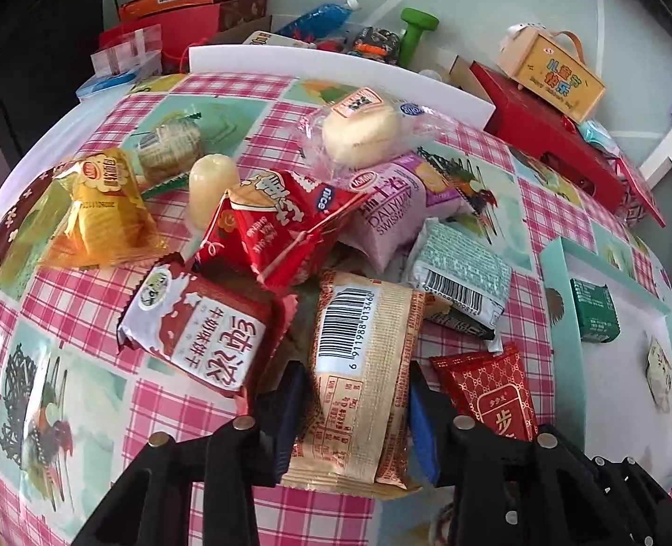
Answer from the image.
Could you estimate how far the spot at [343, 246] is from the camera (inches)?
It's roughly 6.1 in from the lens.
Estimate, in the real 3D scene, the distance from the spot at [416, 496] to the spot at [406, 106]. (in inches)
I'd say 9.1 in.
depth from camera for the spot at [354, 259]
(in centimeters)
I'd estimate 15.5 cm.
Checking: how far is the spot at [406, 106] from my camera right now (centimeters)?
Roughly 17.0 cm from the viewpoint.
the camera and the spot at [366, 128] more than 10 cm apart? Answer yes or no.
yes
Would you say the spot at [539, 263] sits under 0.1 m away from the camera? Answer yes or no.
no
